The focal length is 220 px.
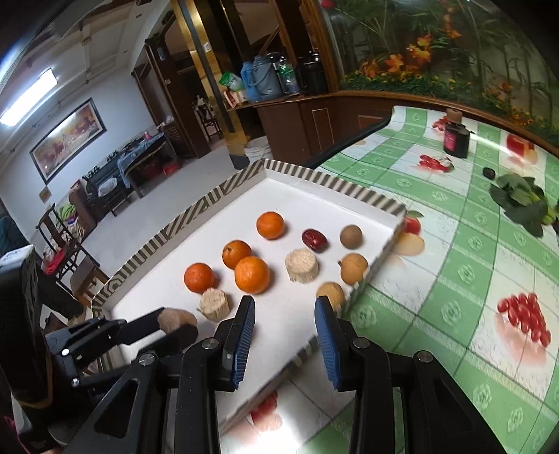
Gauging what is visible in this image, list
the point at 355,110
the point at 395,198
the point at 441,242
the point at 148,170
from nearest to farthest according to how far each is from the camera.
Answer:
the point at 441,242
the point at 395,198
the point at 355,110
the point at 148,170

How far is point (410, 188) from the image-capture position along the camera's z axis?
255 millimetres

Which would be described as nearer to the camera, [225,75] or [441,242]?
[441,242]

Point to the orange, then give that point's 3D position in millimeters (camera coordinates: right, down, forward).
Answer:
[252,275], at (-25, 23, 187)

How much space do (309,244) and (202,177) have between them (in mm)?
2742

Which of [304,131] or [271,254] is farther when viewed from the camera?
[304,131]

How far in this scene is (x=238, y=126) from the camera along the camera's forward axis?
180.2cm

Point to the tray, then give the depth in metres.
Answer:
(332, 189), 0.246 metres

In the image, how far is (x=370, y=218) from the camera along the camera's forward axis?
22.3 cm

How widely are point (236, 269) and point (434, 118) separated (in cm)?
54.5

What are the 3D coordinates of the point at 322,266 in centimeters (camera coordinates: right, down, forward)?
(4.0, 1.8, 20.5)

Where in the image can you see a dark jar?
(456,139)

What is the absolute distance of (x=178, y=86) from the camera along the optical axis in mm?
2441

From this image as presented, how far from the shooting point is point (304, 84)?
3.594 feet

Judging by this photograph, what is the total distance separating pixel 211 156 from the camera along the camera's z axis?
3150mm

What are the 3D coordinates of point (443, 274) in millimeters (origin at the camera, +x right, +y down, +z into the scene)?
(156, 25, 163)

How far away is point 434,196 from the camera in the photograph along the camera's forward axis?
23.2 centimetres

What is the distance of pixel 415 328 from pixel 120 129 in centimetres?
512.3

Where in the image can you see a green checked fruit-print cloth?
(472,279)

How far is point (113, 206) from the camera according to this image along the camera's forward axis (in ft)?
9.670

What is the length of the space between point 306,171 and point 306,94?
4.176ft
